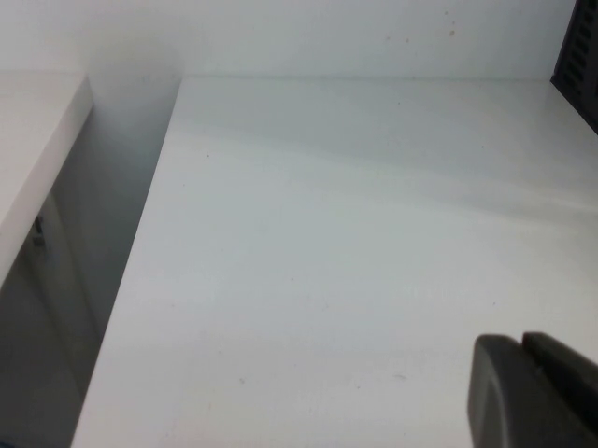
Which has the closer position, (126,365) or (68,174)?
(126,365)

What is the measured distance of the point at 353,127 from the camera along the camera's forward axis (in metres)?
0.495

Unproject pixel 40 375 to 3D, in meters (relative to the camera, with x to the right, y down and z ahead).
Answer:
(-0.305, 0.173, 0.681)

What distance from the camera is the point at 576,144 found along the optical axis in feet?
1.606

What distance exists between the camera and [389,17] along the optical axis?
21.13 inches

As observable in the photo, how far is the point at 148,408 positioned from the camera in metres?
0.267

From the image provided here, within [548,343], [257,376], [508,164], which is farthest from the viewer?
[508,164]

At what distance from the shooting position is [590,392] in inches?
3.42

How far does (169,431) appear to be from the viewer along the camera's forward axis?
258mm

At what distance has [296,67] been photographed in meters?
0.561

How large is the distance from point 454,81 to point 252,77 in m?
0.205

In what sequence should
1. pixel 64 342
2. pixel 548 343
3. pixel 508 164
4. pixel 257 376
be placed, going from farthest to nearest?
pixel 64 342 → pixel 508 164 → pixel 257 376 → pixel 548 343

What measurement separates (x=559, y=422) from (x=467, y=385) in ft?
0.729

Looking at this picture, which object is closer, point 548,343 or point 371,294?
point 548,343

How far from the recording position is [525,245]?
1.240ft

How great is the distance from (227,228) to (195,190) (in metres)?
0.050

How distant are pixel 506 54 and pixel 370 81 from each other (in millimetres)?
139

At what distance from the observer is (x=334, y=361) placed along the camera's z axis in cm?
29.5

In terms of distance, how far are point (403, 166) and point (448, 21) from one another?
0.188 metres

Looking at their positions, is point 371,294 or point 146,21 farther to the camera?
point 146,21

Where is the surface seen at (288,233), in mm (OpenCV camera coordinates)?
(-5, 1, 375)

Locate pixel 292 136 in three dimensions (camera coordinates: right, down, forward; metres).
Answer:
(-0.002, -0.081, 0.479)

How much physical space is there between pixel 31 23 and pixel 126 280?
1.024 feet
